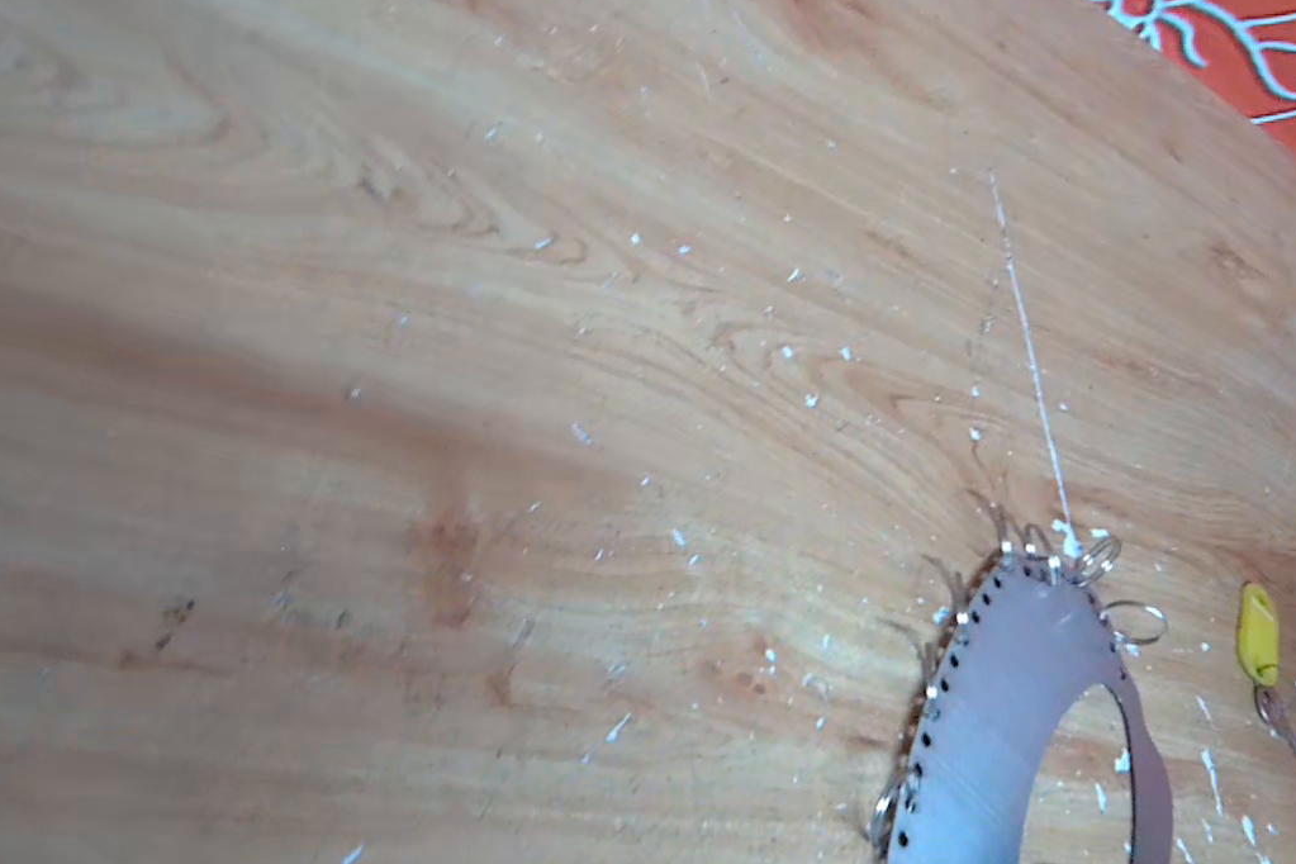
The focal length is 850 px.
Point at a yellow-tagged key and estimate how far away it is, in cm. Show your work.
Position in the image: (1256, 631)
Opposite edges: (1257, 584), (1257, 683)
Size in pixels = 683 − 584 = 99 px
Actual size ≈ 4.4 cm
Depth = focal length × actual size ÷ size in pixels = 850 × 4.4 ÷ 99 = 37.8 cm
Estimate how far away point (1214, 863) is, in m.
0.320
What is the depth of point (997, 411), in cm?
34.9
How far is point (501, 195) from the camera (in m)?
0.261
